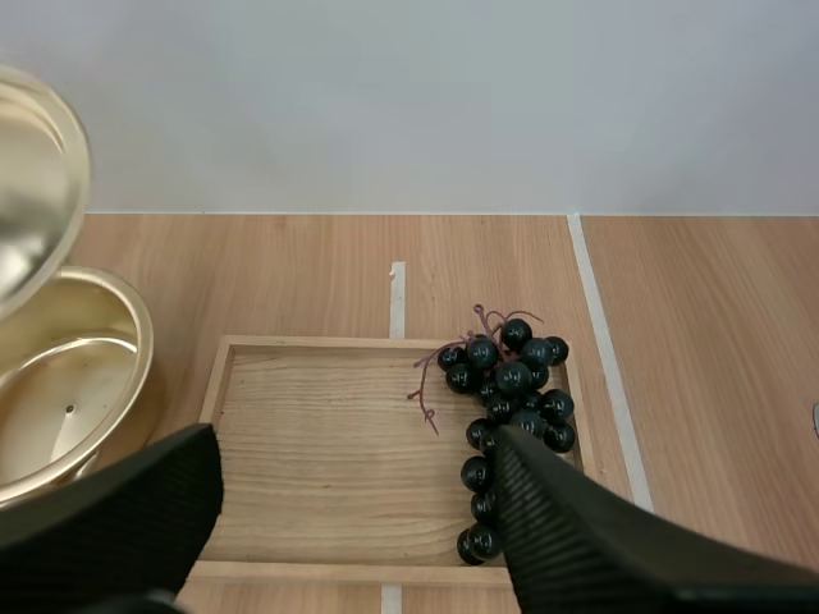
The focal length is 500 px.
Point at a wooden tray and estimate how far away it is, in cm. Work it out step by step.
Location: (346, 491)
Endpoints: (351, 579), (357, 339)
Apparent size = √((357 − 351)² + (579 − 339)²) = 240 px
Physical size ≈ 15.7 cm
Distance from the camera = focal length × physical size ÷ apparent size = 500 × 15.7 ÷ 240 = 32.7 cm
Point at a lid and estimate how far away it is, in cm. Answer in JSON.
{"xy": [44, 143], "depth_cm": 25.1}
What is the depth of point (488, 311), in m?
0.409
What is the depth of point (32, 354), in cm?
36.5
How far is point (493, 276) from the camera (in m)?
0.428
